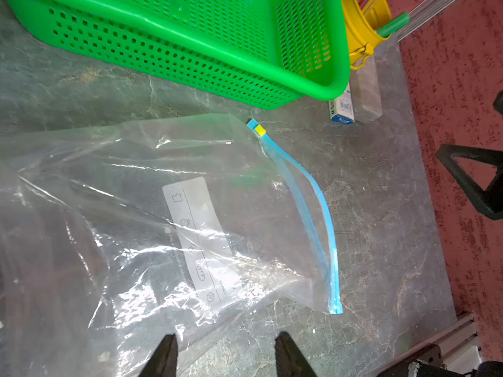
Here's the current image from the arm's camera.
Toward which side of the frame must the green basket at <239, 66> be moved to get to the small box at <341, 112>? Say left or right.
right
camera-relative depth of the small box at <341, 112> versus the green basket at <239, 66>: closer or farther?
farther
